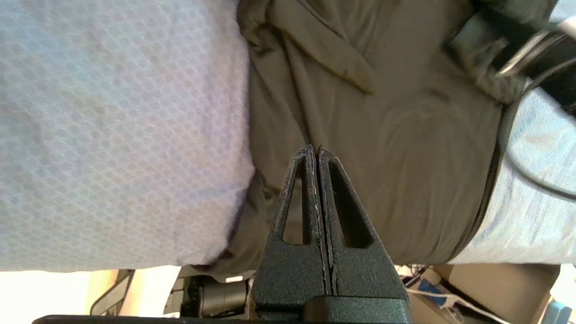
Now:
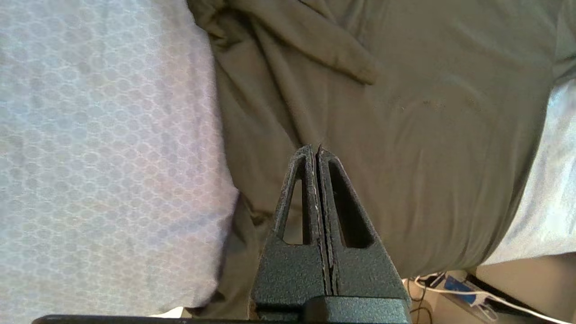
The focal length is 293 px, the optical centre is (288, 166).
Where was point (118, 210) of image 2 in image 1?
[162, 172]
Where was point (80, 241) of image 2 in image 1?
[131, 193]
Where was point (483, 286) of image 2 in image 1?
[454, 291]
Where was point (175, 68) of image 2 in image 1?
[220, 66]
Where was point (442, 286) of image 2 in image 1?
[416, 287]
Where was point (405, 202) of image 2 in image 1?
[388, 197]
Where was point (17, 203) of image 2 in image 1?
[92, 157]
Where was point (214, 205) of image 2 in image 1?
[235, 178]
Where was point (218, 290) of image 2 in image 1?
[227, 250]
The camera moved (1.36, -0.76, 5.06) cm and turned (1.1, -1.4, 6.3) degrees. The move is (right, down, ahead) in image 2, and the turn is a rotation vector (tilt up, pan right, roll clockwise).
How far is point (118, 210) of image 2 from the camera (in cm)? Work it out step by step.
Same point in image 1: (162, 172)
Lens distortion: small
With the camera's turn undone = (162, 172) rotated by (-1.1, 1.4, -6.3) degrees = (172, 191)
Disparity in x = 172 - 118 = 54 px
Pixels from centre = 172 - 288 = -116 px
Depth = (focal length * move right - pixels from centre * move ahead) / disparity = (293 * 1.36 - (-116) * 5.06) / 54 = (398.48 - (-586.96)) / 54 = 985.44 / 54 = 18.2 cm
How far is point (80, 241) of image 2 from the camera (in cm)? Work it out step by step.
Same point in image 1: (131, 193)
Lens distortion: small
With the camera's turn undone = (131, 193) rotated by (-1.1, 1.4, -6.3) degrees = (144, 215)
Disparity in x = 144 - 80 = 64 px
Pixels from centre = 144 - 288 = -144 px
Depth = (focal length * move right - pixels from centre * move ahead) / disparity = (293 * 1.36 - (-144) * 5.06) / 64 = (398.48 - (-728.64)) / 64 = 1127.12 / 64 = 17.6 cm
